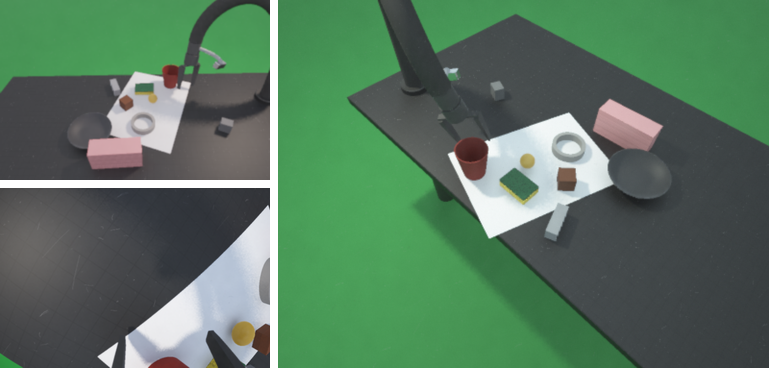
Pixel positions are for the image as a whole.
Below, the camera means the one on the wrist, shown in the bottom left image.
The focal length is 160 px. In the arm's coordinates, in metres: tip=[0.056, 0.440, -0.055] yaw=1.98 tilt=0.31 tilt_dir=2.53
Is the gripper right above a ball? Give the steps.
Ball: pixel (242, 333)
Spot straight below the gripper: (155, 325)
Error right in the image: about 0.140 m
Error up in the image: about -0.032 m
Image right, in the arm's axes = (cos(yaw), sin(yaw)) = (cos(1.98), sin(1.98)) = (-0.398, 0.917)
Image up, in the arm's axes = (-sin(yaw), cos(yaw)) = (-0.917, -0.398)
Move = error right * image right + error up * image up = 0.140 * (-0.398, 0.917) + (-0.032) * (-0.917, -0.398) = (-0.026, 0.141) m
New position = tip + move = (0.056, 0.440) + (-0.026, 0.141) = (0.030, 0.581) m
Length of the move = sqrt((-0.026)^2 + 0.141^2) = 0.143 m
Lined up (within 0.02 m)? 0.143 >= 0.02, so no
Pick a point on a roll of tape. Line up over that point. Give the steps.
Roll of tape: pixel (268, 279)
Spot straight below the gripper: (155, 325)
Error right in the image: about 0.220 m
Error up in the image: about 0.046 m
Image right, in the arm's axes = (cos(yaw), sin(yaw)) = (cos(1.98), sin(1.98)) = (-0.398, 0.917)
Image up, in the arm's axes = (-sin(yaw), cos(yaw)) = (-0.917, -0.398)
Move = error right * image right + error up * image up = 0.220 * (-0.398, 0.917) + 0.046 * (-0.917, -0.398) = (-0.130, 0.183) m
New position = tip + move = (0.056, 0.440) + (-0.130, 0.183) = (-0.074, 0.623) m
Length of the move = sqrt((-0.130)^2 + 0.183^2) = 0.224 m
Lined up already (within 0.02 m)? 0.224 >= 0.02, so no
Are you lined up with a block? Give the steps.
Block: pixel (265, 339)
Spot straight below the gripper: (155, 325)
Error right in the image: about 0.242 m
Error up in the image: about -0.077 m
Image right, in the arm's axes = (cos(yaw), sin(yaw)) = (cos(1.98), sin(1.98)) = (-0.398, 0.917)
Image up, in the arm's axes = (-sin(yaw), cos(yaw)) = (-0.917, -0.398)
Move = error right * image right + error up * image up = 0.242 * (-0.398, 0.917) + (-0.077) * (-0.917, -0.398) = (-0.026, 0.253) m
New position = tip + move = (0.056, 0.440) + (-0.026, 0.253) = (0.030, 0.693) m
Length of the move = sqrt((-0.026)^2 + 0.253^2) = 0.254 m
Lined up (within 0.02 m)? 0.254 >= 0.02, so no
